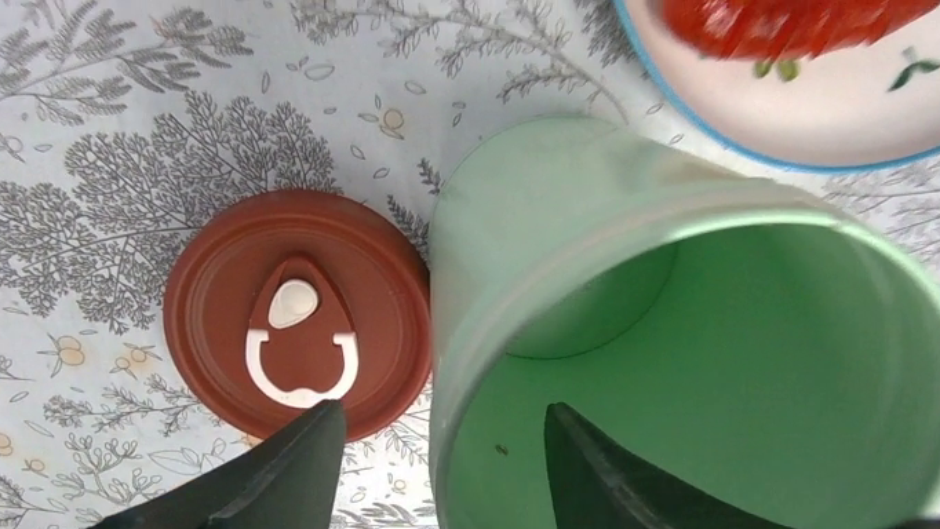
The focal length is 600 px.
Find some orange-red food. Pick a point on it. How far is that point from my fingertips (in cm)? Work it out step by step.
Where the fingertips would meet: pixel (444, 409), depth: about 14.9 cm
Orange-red food: pixel (740, 28), depth: about 19.0 cm
Forward = object depth - fingertip depth = 19.0 - 14.9 = 4.1 cm
Right of the fingertips: about 9.5 cm
Down from the fingertips: about -11.8 cm
Straight-line distance = sqrt(forward^2 + right^2 + down^2) = sqrt(4.1^2 + 9.5^2 + (-11.8)^2) = 15.7 cm
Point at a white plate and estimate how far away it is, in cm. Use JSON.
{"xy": [882, 101], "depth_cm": 22.4}
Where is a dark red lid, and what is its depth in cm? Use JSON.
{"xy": [298, 285], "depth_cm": 23.6}
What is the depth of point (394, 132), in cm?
23.2
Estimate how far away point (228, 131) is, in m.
0.23
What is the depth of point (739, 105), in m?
0.22
